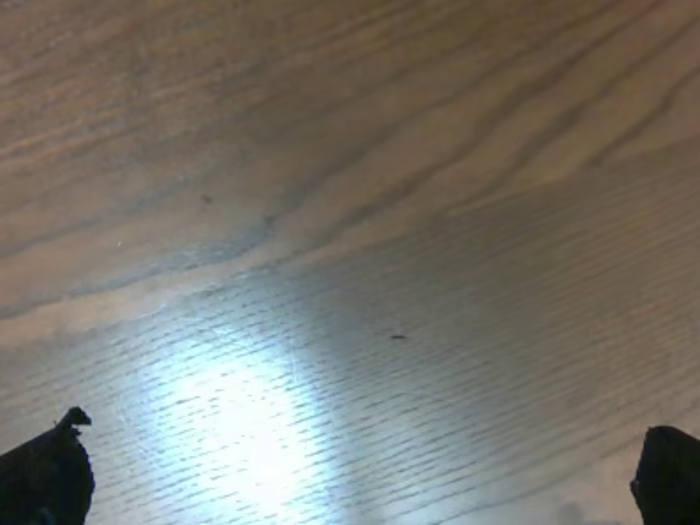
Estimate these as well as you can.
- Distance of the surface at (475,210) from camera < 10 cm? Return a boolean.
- False
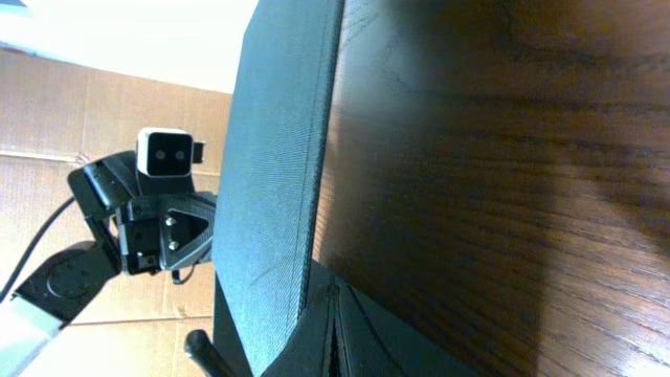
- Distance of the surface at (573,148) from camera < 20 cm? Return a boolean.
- True
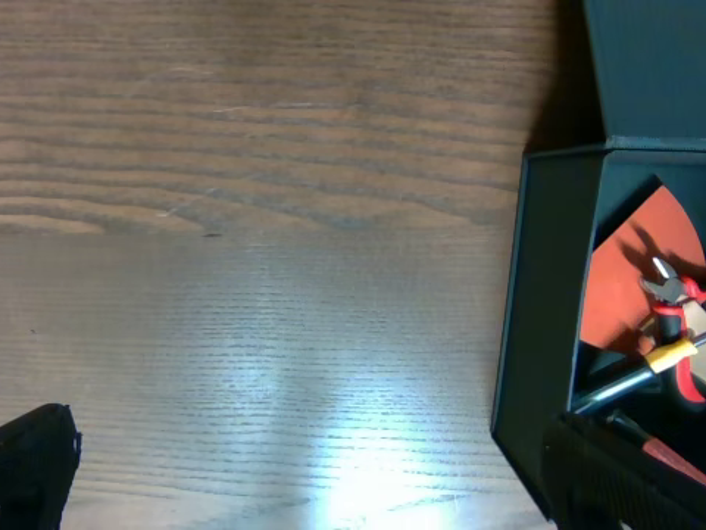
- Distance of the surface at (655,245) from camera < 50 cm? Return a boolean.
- True
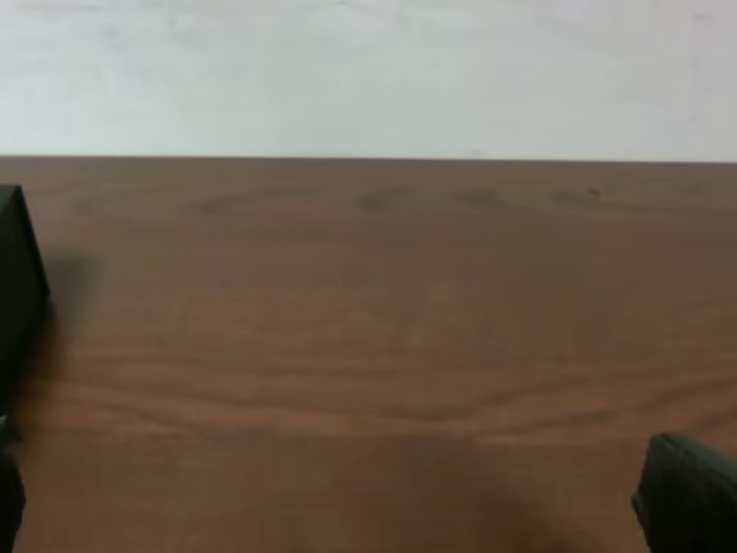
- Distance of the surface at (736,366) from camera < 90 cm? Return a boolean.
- True
